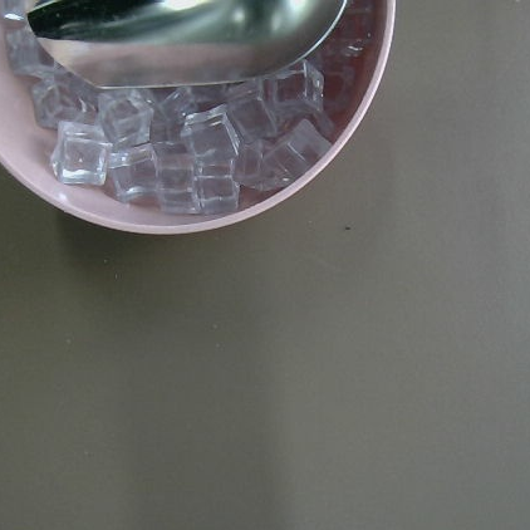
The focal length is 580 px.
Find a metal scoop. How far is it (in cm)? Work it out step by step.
Location: (112, 43)
Edge pixels: (42, 43), (319, 43)
Apparent span = 319 - 42 = 277 px
Actual span: about 13.0 cm
Distance = focal length * actual span / apparent span = 580 * 13.0 / 277 = 27.2 cm
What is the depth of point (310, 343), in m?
0.35
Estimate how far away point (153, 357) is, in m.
0.35
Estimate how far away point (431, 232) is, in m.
0.34
